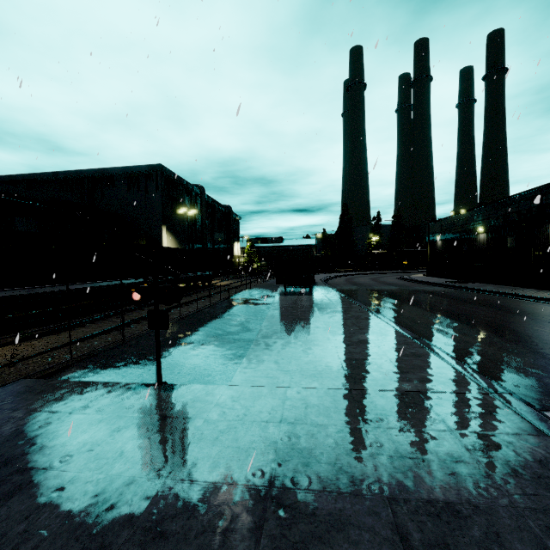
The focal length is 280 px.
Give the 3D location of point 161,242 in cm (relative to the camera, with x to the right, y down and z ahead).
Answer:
(-1496, -427, 3641)

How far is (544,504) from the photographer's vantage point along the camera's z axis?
2797 mm

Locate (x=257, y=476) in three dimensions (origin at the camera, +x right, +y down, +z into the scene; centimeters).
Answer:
(-21, 238, 325)

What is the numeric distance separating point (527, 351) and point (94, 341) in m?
13.5

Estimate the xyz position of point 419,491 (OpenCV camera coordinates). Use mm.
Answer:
(1567, 2349, 2977)

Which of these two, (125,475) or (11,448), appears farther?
(11,448)

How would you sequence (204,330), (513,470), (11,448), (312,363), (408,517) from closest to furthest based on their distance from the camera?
(408,517) → (513,470) → (11,448) → (312,363) → (204,330)

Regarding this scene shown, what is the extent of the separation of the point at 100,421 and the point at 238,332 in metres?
7.49

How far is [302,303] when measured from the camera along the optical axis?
16.8 m

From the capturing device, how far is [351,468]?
3334 mm

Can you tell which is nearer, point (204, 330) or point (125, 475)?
point (125, 475)

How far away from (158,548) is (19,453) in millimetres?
2788

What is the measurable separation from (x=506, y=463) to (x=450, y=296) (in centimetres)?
2026

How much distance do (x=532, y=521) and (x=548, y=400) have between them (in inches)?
153

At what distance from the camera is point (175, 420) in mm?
4457

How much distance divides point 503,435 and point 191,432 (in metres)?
4.50

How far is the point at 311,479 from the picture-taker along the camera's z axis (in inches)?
125

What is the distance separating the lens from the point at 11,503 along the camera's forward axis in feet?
9.70

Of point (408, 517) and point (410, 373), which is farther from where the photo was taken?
point (410, 373)

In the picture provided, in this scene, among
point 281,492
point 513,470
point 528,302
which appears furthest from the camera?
point 528,302

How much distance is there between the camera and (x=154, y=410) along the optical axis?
4.79 meters

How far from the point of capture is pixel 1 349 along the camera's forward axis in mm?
8445

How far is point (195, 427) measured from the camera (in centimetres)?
426
